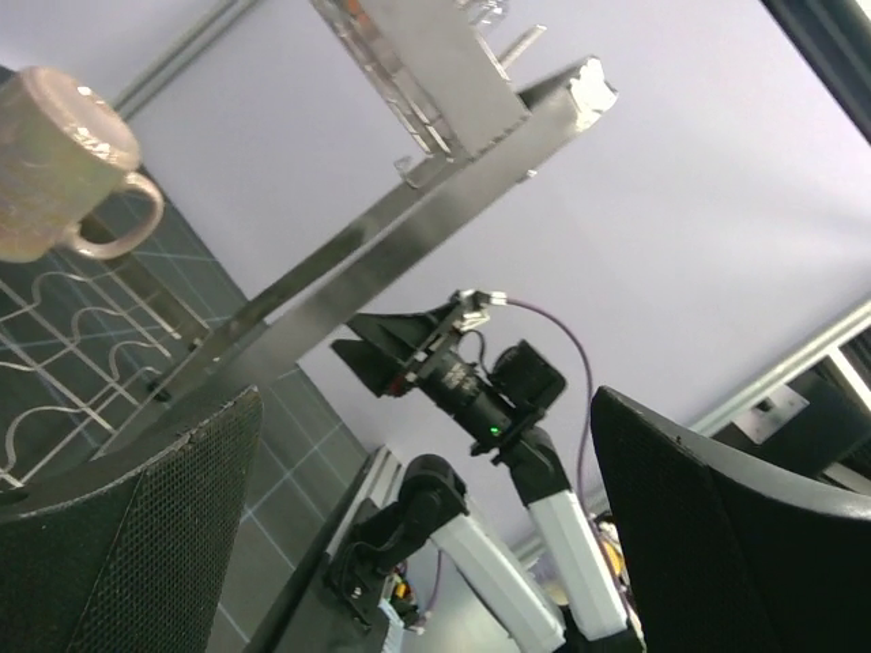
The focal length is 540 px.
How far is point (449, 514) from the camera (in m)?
0.580
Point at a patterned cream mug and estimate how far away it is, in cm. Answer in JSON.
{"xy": [68, 150], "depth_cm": 34.5}
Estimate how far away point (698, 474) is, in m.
0.090
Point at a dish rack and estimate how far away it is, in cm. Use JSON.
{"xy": [91, 329], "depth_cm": 48.7}
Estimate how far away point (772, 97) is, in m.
0.840
